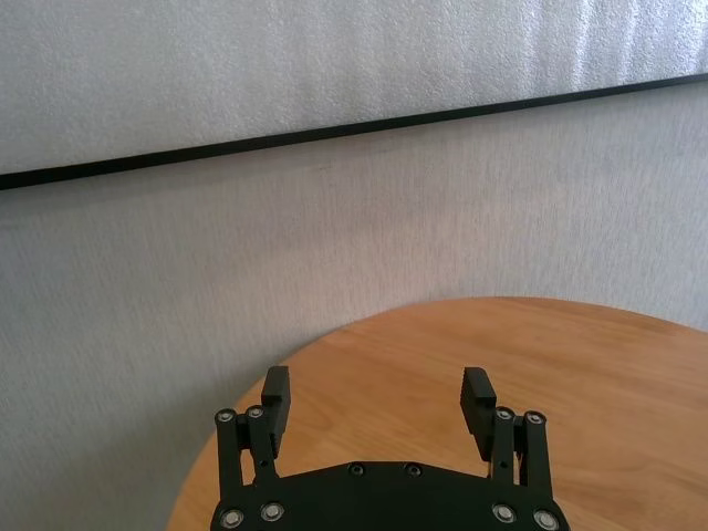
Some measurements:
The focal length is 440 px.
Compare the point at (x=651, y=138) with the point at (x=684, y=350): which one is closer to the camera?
point at (x=684, y=350)
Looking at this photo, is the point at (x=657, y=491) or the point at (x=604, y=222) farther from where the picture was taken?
point at (x=604, y=222)
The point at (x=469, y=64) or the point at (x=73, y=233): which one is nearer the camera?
point at (x=73, y=233)
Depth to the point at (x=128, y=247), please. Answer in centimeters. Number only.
41.9
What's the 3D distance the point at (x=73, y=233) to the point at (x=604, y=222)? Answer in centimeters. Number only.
76.0
